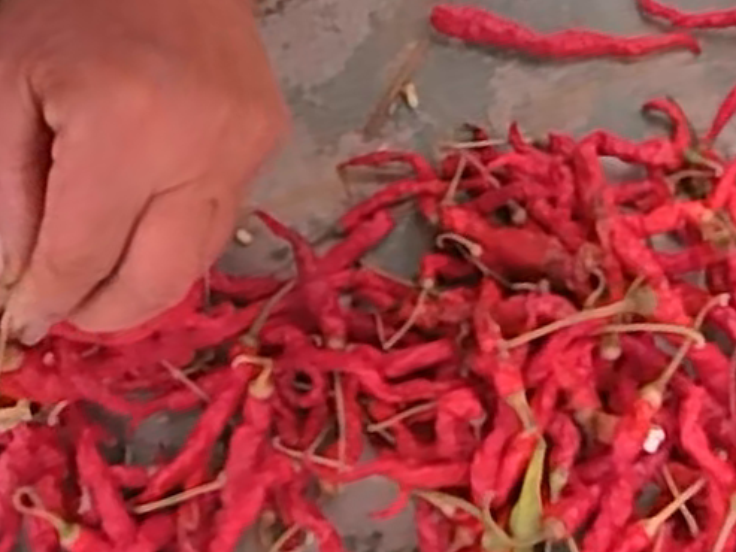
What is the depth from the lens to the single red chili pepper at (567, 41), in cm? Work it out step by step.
Opposite edges: (430, 21), (695, 53)
Real size parallel to the image plane ≈ 12.2 cm
Size in the image = √((695 - 430)² + (53 - 21)²) = 267 px
Focal length ≈ 1070 px
Depth = focal length × real size / size in the image = 1070 × 12.2 / 267 = 48.9 cm
